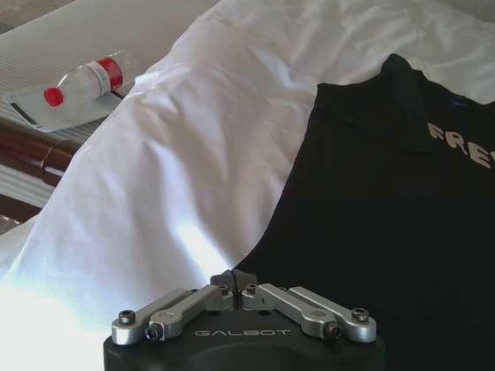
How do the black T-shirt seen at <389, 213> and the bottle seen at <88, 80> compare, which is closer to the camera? It looks like the black T-shirt is nearer.
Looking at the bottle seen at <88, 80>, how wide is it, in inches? Approximately 2.5in.
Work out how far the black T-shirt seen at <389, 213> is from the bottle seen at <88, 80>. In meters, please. About 0.556m, straight-line.
